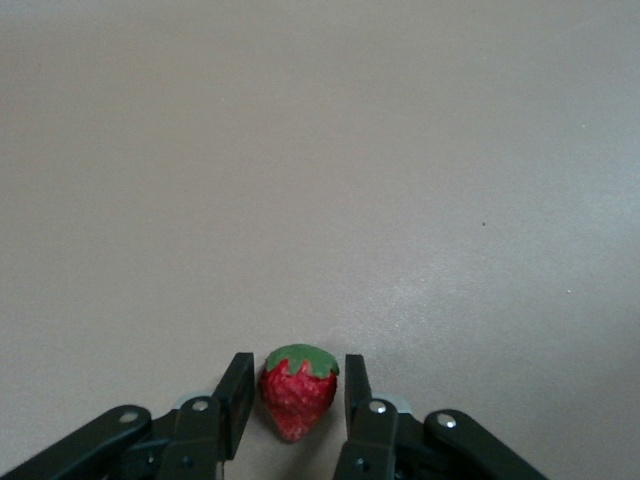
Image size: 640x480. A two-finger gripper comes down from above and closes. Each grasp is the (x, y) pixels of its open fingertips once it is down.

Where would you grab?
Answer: [[249, 343], [346, 429]]

